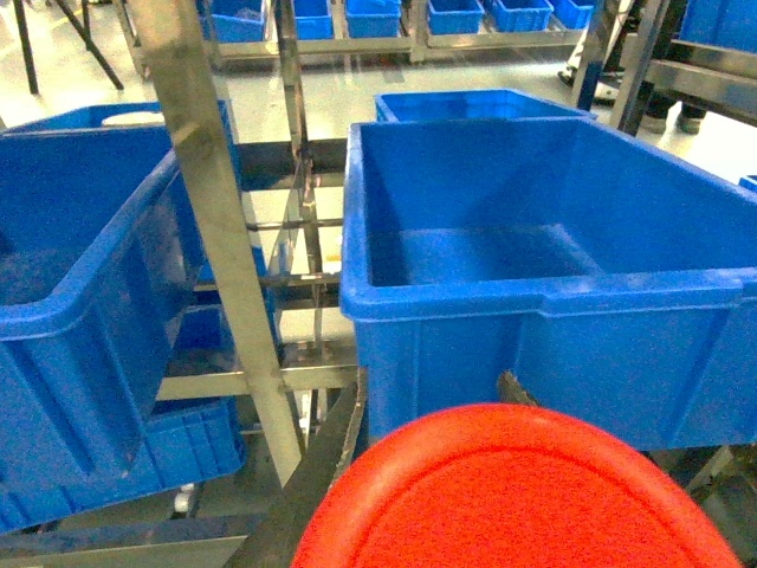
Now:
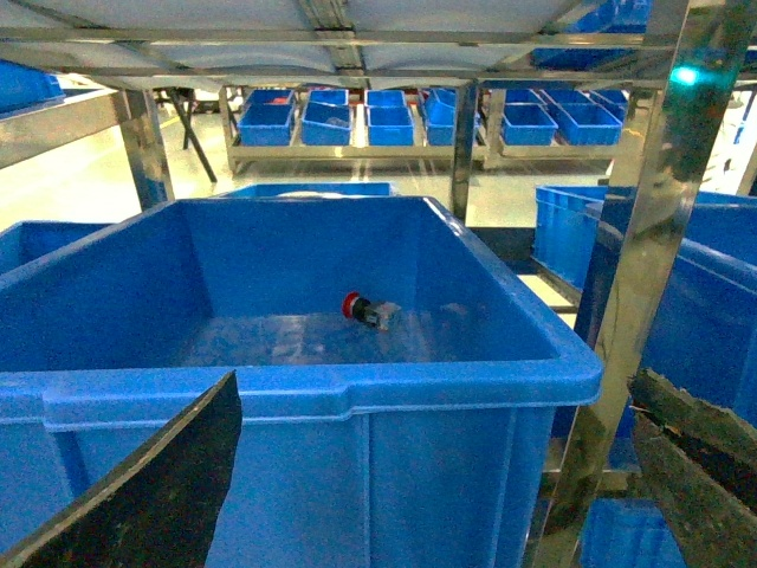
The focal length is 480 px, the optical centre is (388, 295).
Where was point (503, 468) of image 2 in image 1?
[24, 382]
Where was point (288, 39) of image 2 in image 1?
out of view
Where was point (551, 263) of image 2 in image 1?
hidden
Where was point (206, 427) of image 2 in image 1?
on the gripper
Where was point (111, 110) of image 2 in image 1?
out of view
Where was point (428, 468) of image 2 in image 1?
out of view
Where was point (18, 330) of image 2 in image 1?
out of view
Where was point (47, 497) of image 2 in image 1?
out of view
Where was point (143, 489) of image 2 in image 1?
on the gripper
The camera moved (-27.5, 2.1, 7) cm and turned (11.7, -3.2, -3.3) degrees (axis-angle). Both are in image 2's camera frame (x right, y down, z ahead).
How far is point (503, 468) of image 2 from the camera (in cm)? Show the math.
Same point in image 1: (24, 382)
Lens distortion: small
With the camera's turn undone = (24, 382) rotated by (-11.7, 3.2, 3.3) degrees = (39, 461)
Parallax in x = 39 - 503 = -464 px
Pixels from centre = 39 - 388 = -349 px
Depth = (focal length * move right - pixels from centre * move ahead) / parallax = (480 * (-27.5) - (-349) * 7) / (-464) = (-13200 - (-2443)) / (-464) = -10757 / (-464) = 23.2 cm
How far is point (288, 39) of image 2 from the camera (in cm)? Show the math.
Same point in image 1: out of view, so can't triangulate
Depth: about 45.2 cm
